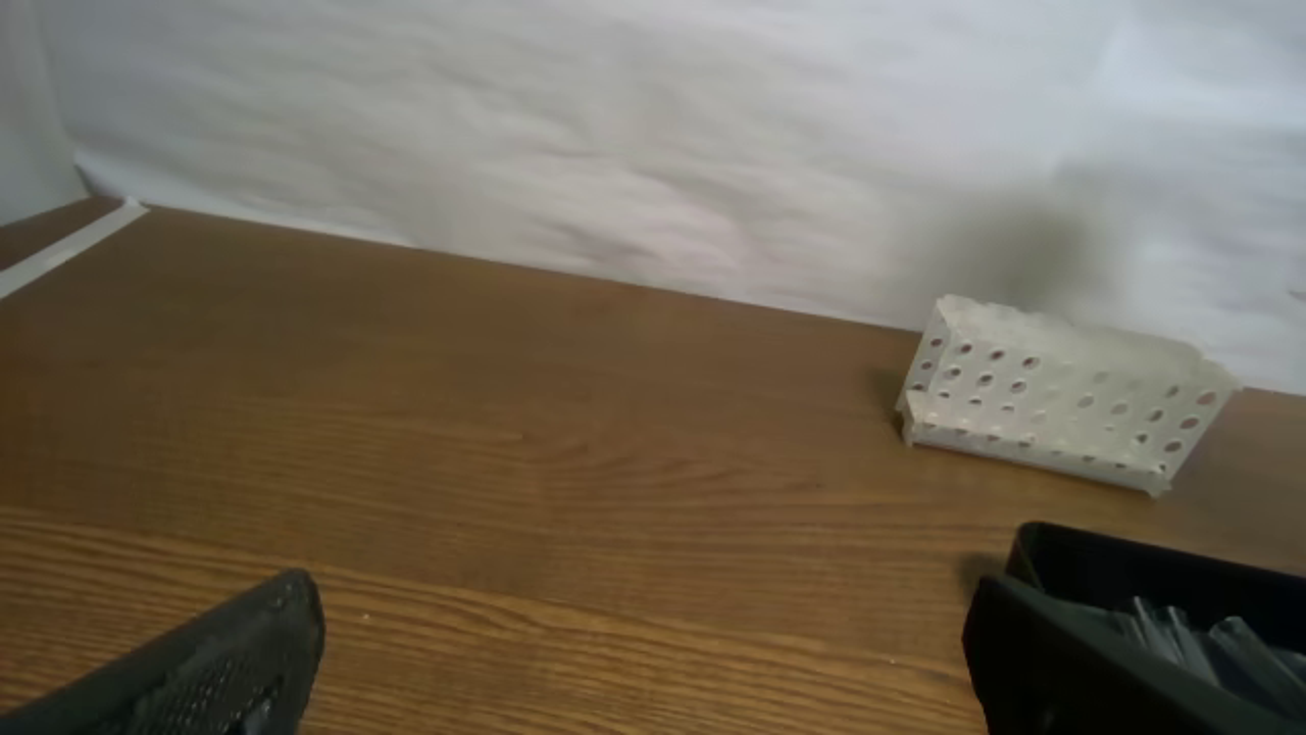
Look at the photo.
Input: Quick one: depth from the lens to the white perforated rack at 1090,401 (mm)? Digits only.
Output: 450
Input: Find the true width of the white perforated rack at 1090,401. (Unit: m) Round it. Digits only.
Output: 0.10
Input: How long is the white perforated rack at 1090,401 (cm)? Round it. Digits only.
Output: 20
